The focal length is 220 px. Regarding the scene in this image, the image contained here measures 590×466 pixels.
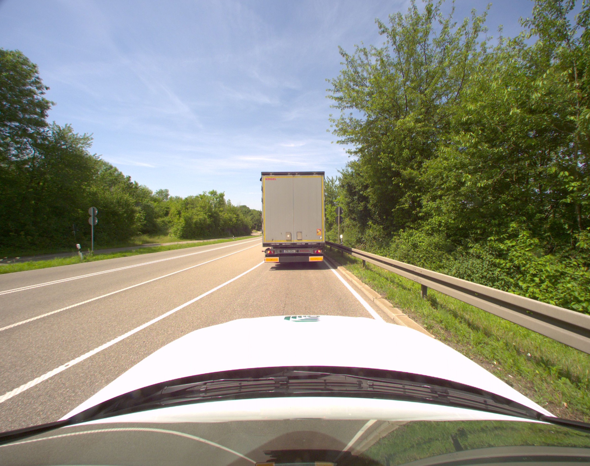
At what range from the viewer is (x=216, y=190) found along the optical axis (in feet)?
221

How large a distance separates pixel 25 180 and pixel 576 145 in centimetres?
3127

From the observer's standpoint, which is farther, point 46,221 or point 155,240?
point 155,240

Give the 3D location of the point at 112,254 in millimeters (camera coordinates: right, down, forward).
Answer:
(-14430, 1713, 17025)

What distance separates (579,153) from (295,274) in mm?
7792

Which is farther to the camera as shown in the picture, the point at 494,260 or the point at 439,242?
the point at 439,242

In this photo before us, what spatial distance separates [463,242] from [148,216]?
50864 millimetres

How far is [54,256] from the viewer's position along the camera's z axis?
16418 mm

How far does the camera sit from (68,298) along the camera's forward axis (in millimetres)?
5311

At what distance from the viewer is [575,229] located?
15.7ft

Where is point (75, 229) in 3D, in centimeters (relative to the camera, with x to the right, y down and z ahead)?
(-2095, -25, 2065)

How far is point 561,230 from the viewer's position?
193 inches

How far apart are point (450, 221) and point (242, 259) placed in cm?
1005

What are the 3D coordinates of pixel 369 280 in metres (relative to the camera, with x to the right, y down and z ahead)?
(2.07, 1.41, 6.46)

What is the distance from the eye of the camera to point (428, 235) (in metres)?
8.57

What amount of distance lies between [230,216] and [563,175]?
75.6 metres

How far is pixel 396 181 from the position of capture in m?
10.7

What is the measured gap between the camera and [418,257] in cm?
879

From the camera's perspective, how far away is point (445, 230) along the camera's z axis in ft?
24.6

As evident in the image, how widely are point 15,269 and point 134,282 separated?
7723 mm

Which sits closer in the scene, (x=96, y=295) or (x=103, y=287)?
(x=96, y=295)

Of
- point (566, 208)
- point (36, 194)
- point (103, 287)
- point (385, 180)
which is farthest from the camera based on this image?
point (36, 194)

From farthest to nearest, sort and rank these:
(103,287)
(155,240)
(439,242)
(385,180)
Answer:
(155,240) > (385,180) > (439,242) > (103,287)
